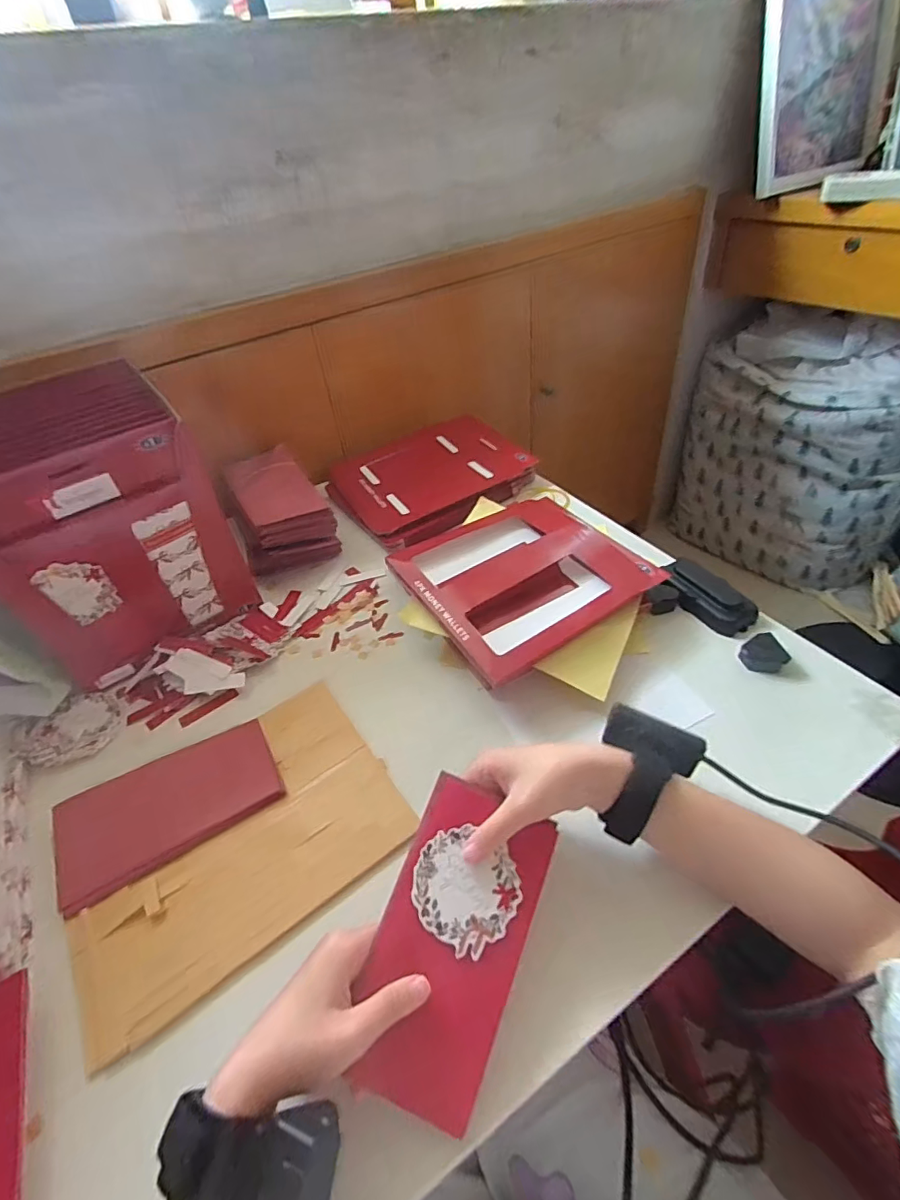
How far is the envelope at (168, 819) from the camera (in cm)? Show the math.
Opposite edges: (55, 865), (271, 752)
Actual size: about 21.2 cm
Size in the image = sqrt((271 - 55)^2 + (865 - 752)^2) = 244 px
Focal length: about 520 px
Distance = focal length * actual size / size in the image = 520 * 21.2 / 244 = 45.2 cm
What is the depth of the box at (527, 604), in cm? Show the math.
Opposite edges: (387, 559), (666, 575)
Actual size: about 30.3 cm
Size in the image = sqrt((666 - 387)^2 + (575 - 559)^2) = 279 px
Distance = focal length * actual size / size in the image = 520 * 30.3 / 279 = 56.5 cm
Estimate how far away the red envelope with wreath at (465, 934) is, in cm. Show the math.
Opposite edges: (495, 796), (394, 1104)
Actual size: about 20.8 cm
Size in the image = sqrt((495 - 394)^2 + (1104 - 796)^2) = 324 px
Distance = focal length * actual size / size in the image = 520 * 20.8 / 324 = 33.4 cm
